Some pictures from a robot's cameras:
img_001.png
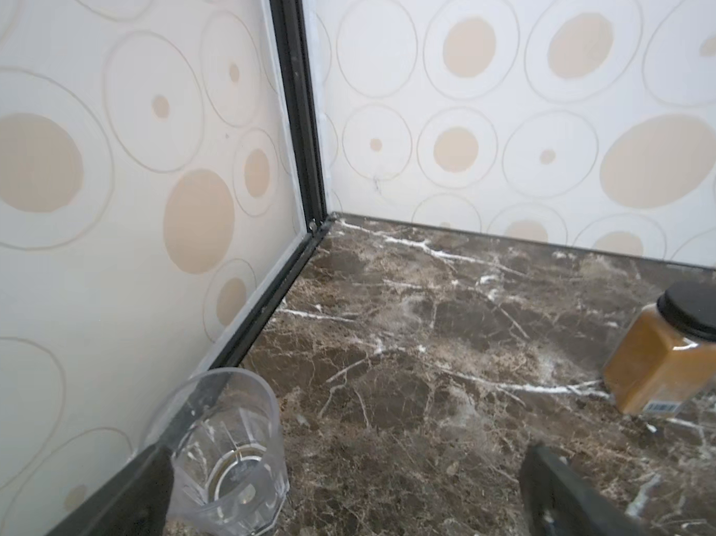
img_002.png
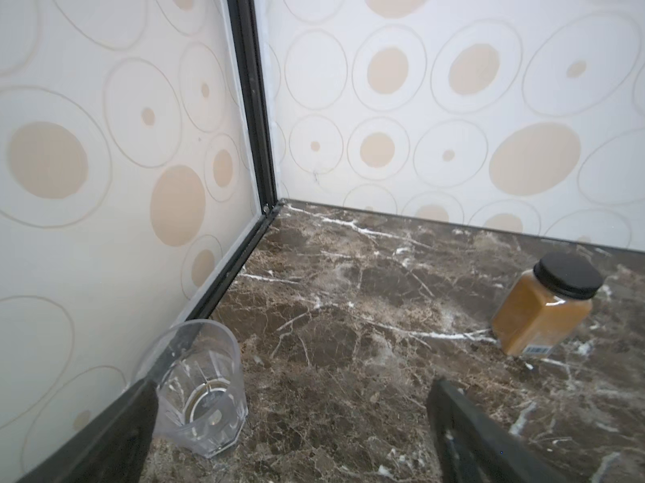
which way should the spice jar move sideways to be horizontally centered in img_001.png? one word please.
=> left
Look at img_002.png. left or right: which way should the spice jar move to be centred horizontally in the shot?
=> left
